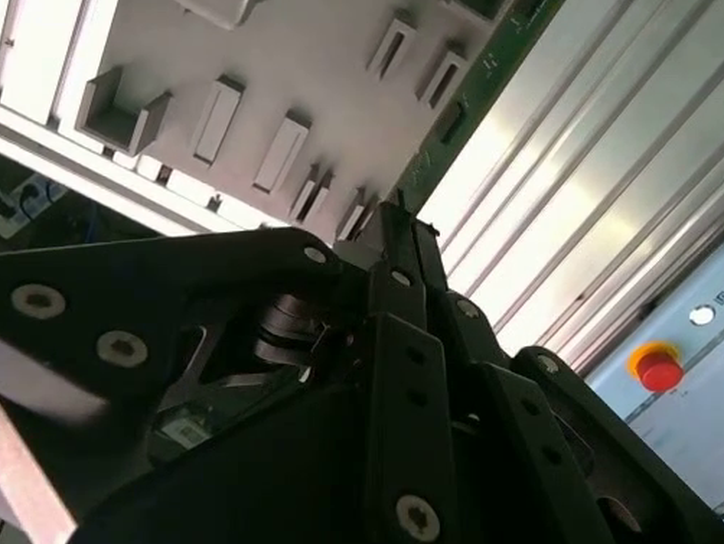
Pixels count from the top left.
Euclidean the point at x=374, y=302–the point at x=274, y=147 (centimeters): 27.9
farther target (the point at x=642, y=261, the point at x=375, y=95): point at x=642, y=261
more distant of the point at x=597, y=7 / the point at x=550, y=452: point at x=597, y=7
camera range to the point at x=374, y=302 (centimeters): 11.4
